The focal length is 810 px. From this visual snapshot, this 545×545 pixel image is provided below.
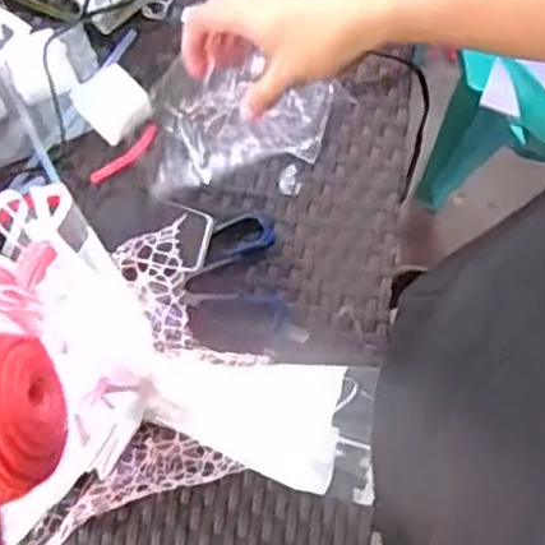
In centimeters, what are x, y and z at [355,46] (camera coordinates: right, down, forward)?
(4.8, -13.1, 46.2)

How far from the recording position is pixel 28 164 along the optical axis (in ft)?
2.458

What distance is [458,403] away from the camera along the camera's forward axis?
337 millimetres

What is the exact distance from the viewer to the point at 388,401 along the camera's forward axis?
459 millimetres

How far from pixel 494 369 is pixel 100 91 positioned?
1.686ft

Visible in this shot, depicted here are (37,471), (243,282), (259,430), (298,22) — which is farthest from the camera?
(243,282)

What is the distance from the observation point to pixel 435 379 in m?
0.378

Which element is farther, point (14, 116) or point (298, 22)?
point (14, 116)

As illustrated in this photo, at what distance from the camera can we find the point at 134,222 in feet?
2.351

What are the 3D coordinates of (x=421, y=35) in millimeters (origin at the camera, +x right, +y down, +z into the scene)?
(84, -134, 446)

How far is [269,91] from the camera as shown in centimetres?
49.3

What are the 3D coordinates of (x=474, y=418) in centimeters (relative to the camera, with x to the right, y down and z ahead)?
(7.8, 5.6, 31.5)

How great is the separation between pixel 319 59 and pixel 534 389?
0.267 meters

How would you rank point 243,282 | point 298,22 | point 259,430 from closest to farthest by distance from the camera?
point 298,22 → point 259,430 → point 243,282

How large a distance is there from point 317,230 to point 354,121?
10.7cm

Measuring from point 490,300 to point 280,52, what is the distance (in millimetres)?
213

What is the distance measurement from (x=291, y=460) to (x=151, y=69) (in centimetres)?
37.5

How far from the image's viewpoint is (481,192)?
4.623ft

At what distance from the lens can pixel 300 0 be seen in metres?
0.469

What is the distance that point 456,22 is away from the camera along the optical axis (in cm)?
43.8

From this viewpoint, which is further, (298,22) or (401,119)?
(401,119)

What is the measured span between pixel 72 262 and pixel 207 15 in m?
0.263

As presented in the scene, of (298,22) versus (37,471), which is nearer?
(37,471)
